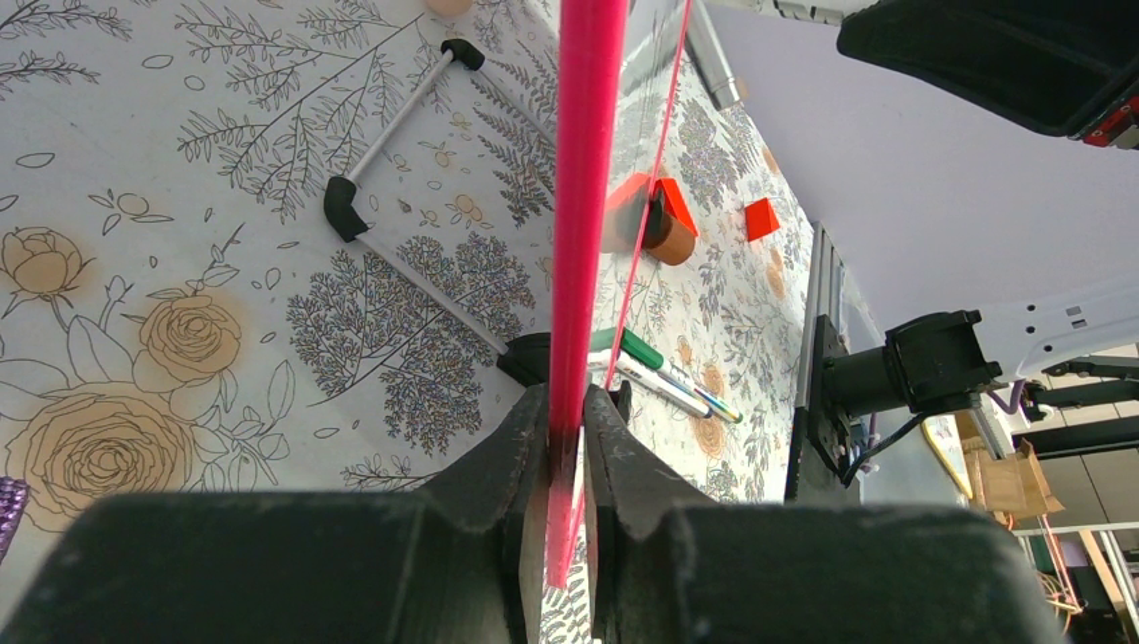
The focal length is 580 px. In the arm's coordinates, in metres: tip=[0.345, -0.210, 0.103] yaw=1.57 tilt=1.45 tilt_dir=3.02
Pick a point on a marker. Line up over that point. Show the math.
Marker: pixel (630, 368)
Where the gripper would land: (378, 470)
Gap right in the picture ≈ 0.141 m
Gap up in the picture ≈ 0.088 m
Picture right, in the arm's axes = (cos(yaw), sin(yaw)) = (cos(1.57), sin(1.57)) = (0.001, 1.000)
Picture up, in the arm's axes = (-sin(yaw), cos(yaw)) = (-1.000, 0.001)
Move = gap right × picture right + gap up × picture up = 0.141 × (0.001, 1.000) + 0.088 × (-1.000, 0.001) = (-0.088, 0.141) m
New position = tip + move = (0.345, -0.210) + (-0.088, 0.141) = (0.257, -0.069) m
Distance to move = √((-0.088)² + 0.141²) = 0.166 m
Lined up to begin with (within 0.02 m)? 0.166 ≥ 0.02, so no
